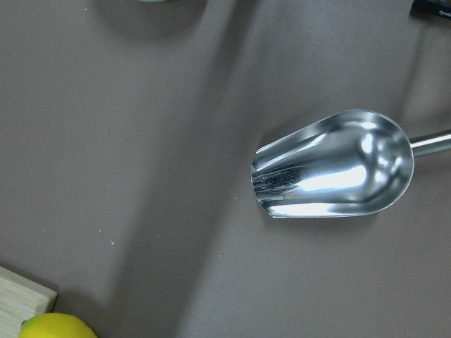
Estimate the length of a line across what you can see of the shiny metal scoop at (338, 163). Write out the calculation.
Physical size ~ 14.7 cm
Endpoints: (251, 166), (414, 161)
Size in pixels = sqrt((414 - 251)**2 + (166 - 161)**2) = 163 px
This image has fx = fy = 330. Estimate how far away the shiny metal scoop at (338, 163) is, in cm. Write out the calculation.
Depth = focal length * physical size / size in pixels = 330 * 14.7 / 163 = 29.8 cm
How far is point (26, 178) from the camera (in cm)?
36.7
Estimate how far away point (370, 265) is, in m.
0.333
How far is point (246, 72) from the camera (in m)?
0.348
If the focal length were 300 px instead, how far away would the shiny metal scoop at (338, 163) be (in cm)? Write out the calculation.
Depth = focal length * physical size / size in pixels = 300 * 14.7 / 163 = 27.1 cm
